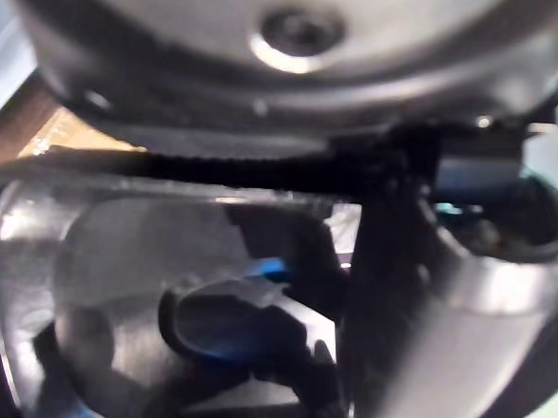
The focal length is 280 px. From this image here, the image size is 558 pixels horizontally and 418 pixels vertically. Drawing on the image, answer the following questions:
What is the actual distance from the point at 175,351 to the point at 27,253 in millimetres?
68

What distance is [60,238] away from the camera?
112mm

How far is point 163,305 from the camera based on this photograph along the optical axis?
126 mm

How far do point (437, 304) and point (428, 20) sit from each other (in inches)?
1.50

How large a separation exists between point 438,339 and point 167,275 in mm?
106

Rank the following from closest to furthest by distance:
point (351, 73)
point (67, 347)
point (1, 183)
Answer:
point (351, 73), point (1, 183), point (67, 347)

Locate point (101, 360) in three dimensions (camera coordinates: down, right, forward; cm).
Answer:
(6.8, -7.9, 13.0)

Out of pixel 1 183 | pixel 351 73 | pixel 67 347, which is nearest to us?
pixel 351 73

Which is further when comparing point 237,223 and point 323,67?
point 237,223

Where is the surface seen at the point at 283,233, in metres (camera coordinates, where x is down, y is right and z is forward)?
(0.008, 0.002, 0.091)

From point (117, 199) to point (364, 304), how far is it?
76 millimetres

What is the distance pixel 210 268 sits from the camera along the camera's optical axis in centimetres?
11.5

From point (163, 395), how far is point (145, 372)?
13mm

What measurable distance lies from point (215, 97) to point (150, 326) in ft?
0.38

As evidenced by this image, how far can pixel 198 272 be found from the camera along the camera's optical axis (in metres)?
0.12

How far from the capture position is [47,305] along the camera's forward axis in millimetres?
113

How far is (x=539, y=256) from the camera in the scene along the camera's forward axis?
0.03 meters

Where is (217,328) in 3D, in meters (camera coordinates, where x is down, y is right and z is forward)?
(0.053, -0.027, 0.125)

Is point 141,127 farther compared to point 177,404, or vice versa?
point 177,404

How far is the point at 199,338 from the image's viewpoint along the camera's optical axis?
0.13m

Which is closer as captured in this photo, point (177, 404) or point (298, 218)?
point (298, 218)

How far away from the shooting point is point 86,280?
122 millimetres

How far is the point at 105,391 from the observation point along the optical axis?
0.412ft
